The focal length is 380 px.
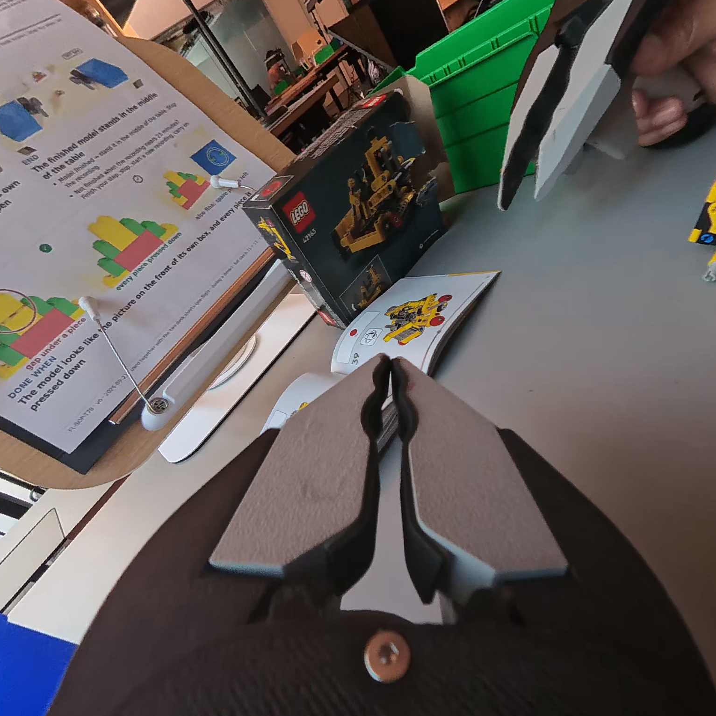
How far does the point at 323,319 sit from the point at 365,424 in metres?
0.266

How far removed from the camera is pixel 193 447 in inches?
13.87

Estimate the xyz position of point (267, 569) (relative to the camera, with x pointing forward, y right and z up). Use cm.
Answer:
(6.2, -1.5, -3.6)

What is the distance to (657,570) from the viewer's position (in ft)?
0.368

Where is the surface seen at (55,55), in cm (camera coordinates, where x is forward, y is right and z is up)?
(34.1, -22.9, 22.9)

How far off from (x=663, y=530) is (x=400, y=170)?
30.2cm

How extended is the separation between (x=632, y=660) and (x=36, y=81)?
1.522 ft

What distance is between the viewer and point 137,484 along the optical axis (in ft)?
1.222

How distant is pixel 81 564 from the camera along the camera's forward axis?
0.328 meters

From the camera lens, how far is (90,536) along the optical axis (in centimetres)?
35.3

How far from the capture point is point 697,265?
0.610ft

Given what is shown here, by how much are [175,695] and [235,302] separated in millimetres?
297

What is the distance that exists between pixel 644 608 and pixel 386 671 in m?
0.041

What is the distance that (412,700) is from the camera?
0.041 m

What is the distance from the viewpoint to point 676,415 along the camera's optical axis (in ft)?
0.467

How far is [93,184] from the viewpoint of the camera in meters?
0.316

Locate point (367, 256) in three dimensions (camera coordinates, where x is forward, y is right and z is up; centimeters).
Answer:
(32.4, 1.1, 8.2)
